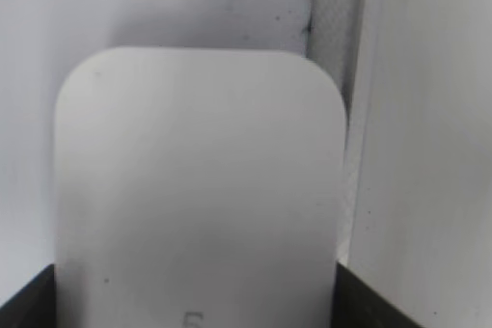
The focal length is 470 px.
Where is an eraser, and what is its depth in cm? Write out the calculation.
Location: (198, 221)
Opposite edges: (56, 244), (334, 249)
Span in pixels = √((334 − 56)² + (249 − 244)²) = 278 px
Physical span ≈ 5.9 cm
Depth = focal length × physical span / span in pixels = 470 × 5.9 / 278 = 10.0 cm
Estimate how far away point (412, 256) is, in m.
0.15
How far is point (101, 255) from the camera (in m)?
0.10
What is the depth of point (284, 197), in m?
0.10
